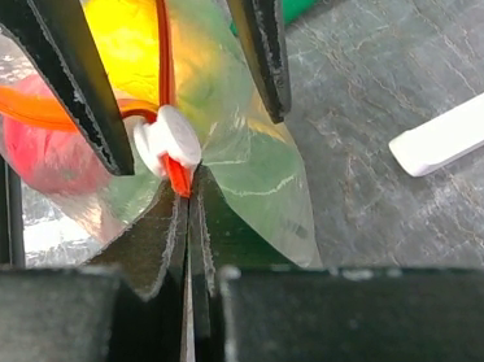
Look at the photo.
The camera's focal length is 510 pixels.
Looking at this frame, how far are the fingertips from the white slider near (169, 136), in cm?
~2.3 cm
